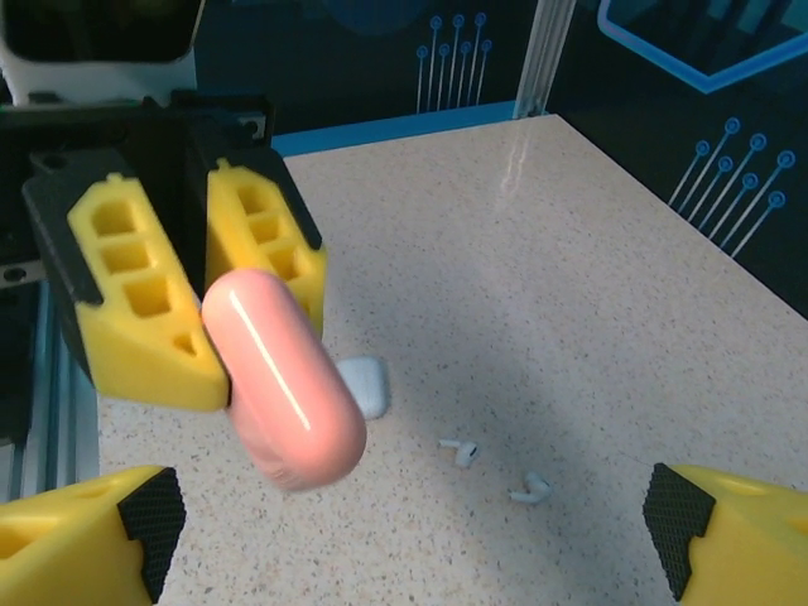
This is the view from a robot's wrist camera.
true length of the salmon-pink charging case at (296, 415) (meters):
0.057
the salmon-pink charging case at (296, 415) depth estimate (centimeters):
11.5
